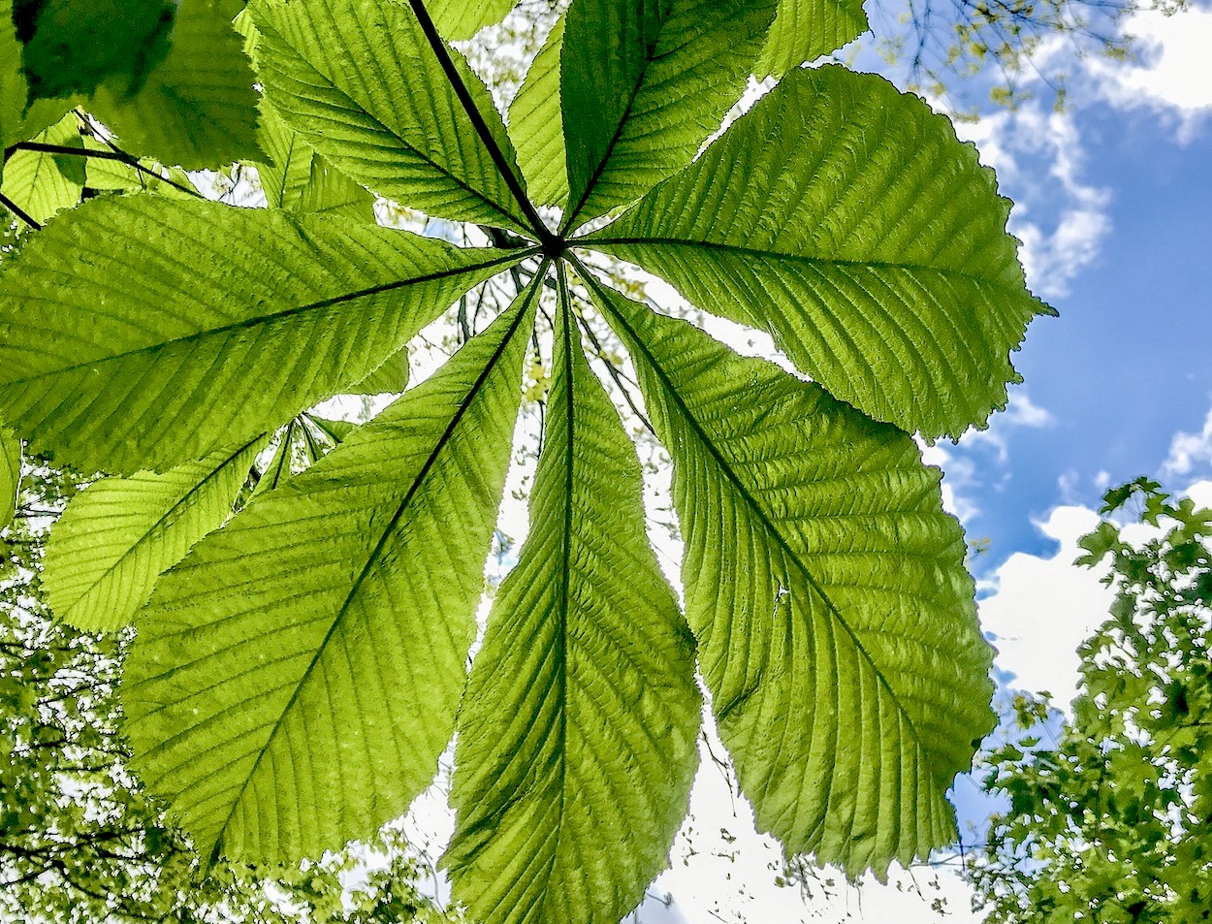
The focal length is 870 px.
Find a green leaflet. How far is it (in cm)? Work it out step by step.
Location: (817, 600)
Opposite edges: (686, 324), (919, 852)
Apparent span = √((919 − 686)² + (852 − 324)²) = 577 px
Physical span ≈ 16.2 cm
Depth = focal length × physical span / apparent span = 870 × 16.2 / 577 = 24.4 cm
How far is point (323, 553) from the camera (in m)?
0.237
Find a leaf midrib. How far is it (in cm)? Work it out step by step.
Location: (381, 547)
Opposite edges: (211, 862), (546, 261)
Apparent span = √((546 − 211)² + (862 − 261)²) = 688 px
Physical span ≈ 19.9 cm
Depth = focal length × physical span / apparent span = 870 × 19.9 / 688 = 25.2 cm
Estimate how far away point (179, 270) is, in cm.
22.3
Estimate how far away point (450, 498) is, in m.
0.252
